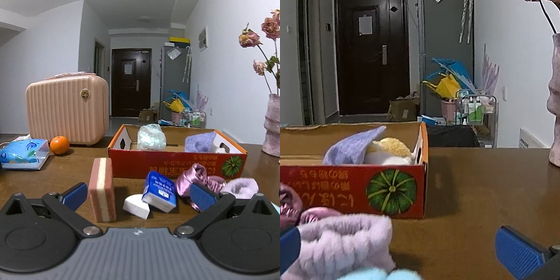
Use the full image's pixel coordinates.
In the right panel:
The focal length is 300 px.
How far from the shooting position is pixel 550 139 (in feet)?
3.723

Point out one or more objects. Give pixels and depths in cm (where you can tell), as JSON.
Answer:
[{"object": "plush toy", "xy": [391, 146], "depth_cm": 46.8}, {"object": "fluffy lilac band", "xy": [346, 247]}, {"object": "red cardboard box", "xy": [313, 185], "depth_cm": 33.4}]

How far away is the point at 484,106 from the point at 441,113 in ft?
3.587

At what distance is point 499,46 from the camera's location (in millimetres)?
1920

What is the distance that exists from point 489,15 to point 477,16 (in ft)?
1.634

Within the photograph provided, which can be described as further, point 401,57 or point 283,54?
point 401,57

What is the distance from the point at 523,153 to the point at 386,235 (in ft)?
1.426

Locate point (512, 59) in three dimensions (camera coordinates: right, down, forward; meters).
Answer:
(0.537, -0.464, 1.645)

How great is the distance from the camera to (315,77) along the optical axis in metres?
3.862

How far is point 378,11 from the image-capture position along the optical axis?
4493mm

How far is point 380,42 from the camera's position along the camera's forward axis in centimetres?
463.5

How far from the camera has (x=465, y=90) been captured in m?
2.339

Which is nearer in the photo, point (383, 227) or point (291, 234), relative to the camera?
point (291, 234)

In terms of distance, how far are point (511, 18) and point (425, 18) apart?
4.773 feet

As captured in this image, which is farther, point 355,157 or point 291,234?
point 355,157

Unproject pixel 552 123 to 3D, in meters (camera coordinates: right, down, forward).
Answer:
(0.526, -0.072, 1.113)

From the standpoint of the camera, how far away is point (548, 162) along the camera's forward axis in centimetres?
53.9

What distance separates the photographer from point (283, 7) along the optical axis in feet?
9.130
